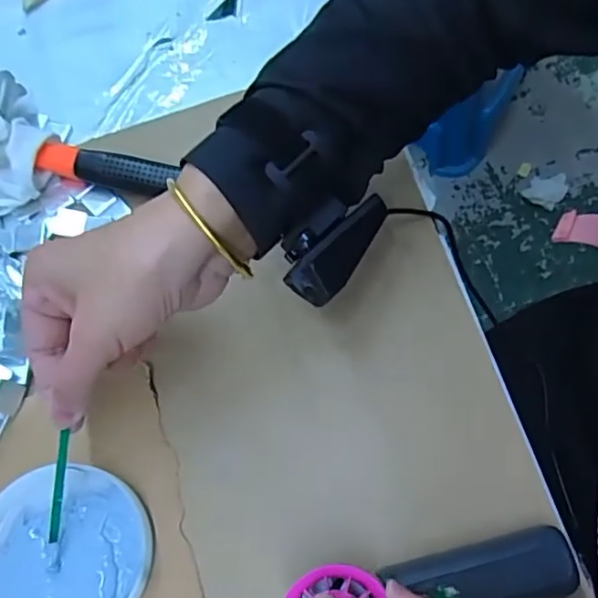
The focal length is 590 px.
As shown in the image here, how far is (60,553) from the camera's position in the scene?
340 millimetres

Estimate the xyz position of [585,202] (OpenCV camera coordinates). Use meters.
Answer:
(0.580, -0.193, 1.183)

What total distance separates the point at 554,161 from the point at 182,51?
962mm

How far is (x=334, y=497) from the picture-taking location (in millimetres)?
373

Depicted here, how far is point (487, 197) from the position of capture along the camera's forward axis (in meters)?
1.22

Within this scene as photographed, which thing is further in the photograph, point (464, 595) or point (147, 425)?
point (147, 425)

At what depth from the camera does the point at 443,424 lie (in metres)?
0.38

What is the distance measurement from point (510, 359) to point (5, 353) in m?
0.37

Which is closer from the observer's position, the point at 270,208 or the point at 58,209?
the point at 270,208

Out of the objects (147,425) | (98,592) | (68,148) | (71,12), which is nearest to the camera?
(98,592)

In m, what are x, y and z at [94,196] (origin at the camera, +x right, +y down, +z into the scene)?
(-0.144, -0.071, 0.435)

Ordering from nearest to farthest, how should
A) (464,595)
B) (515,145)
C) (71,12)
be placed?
(464,595), (71,12), (515,145)

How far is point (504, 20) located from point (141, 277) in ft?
0.73

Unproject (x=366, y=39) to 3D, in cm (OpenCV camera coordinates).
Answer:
(3.5, -12.9, 30.8)

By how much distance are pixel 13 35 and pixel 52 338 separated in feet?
1.02

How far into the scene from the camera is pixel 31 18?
0.51 meters

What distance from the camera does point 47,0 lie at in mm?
513

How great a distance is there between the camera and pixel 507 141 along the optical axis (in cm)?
121.6

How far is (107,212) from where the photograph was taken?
42.8cm

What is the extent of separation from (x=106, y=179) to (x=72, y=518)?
8.86 inches

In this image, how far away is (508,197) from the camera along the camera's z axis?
1.21 metres

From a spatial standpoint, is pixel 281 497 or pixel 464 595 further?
pixel 281 497

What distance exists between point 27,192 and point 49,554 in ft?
0.78
